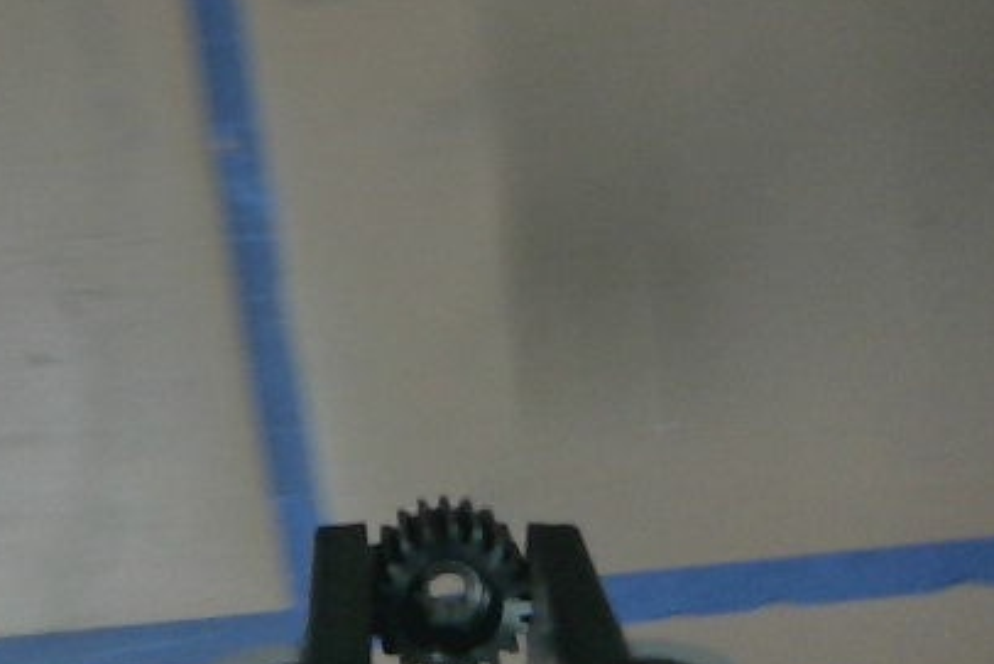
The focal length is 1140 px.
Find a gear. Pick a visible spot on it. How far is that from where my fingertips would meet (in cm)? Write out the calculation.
Where the fingertips would meet: at (446, 596), depth ~ 16.0 cm
Gear: at (451, 601), depth ~ 14.0 cm
Forward = object depth - fingertip depth = 14.0 - 16.0 = -2.0 cm
Right of the fingertips ~ -0.1 cm
Down from the fingertips ~ -0.7 cm
Distance = sqrt(forward**2 + right**2 + down**2) = sqrt((-2.0)**2 + (-0.1)**2 + (-0.7)**2) = 2.1 cm
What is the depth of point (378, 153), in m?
0.213
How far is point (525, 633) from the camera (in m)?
0.132
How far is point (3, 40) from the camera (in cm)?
21.3
